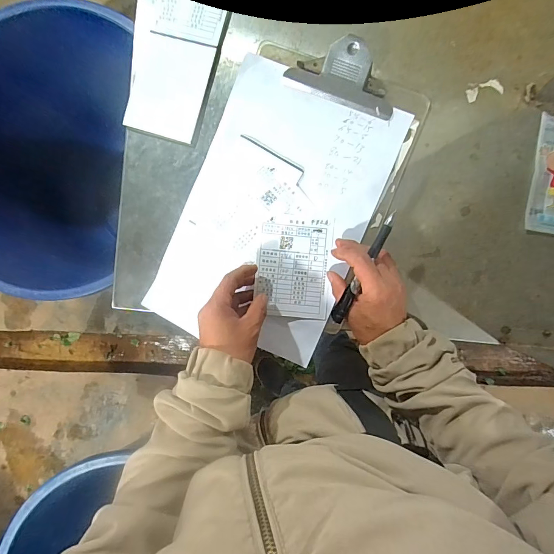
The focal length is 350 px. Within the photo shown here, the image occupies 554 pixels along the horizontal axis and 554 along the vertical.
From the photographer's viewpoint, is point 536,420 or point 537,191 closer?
point 537,191

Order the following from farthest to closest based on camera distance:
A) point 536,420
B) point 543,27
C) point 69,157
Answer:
point 536,420 > point 69,157 > point 543,27

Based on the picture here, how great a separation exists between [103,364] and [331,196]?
4.041ft

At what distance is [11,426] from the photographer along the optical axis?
1.28 meters

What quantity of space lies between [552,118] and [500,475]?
0.41 metres

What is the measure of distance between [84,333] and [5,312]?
0.959 feet

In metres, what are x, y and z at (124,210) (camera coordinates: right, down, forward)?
(-0.200, -0.087, 0.463)

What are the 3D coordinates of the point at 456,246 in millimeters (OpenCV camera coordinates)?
(222, -37, 435)

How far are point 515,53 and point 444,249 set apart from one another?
0.829ft

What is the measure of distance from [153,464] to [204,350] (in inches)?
4.41

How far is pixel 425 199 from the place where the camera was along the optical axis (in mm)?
437

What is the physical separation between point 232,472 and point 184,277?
0.830ft

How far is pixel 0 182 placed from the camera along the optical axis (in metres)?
0.91

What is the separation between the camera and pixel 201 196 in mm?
451

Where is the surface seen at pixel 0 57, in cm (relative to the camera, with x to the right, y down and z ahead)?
(-63.7, -50.5, 81.3)

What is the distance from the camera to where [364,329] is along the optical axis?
39.2cm

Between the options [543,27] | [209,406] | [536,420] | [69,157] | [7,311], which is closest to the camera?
[209,406]

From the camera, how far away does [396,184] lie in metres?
0.44

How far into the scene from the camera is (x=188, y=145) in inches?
18.06

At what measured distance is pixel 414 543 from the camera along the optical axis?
0.617ft

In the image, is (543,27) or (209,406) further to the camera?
(543,27)

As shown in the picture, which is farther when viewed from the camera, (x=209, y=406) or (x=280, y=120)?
(x=280, y=120)

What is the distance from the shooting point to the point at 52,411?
126.8 centimetres
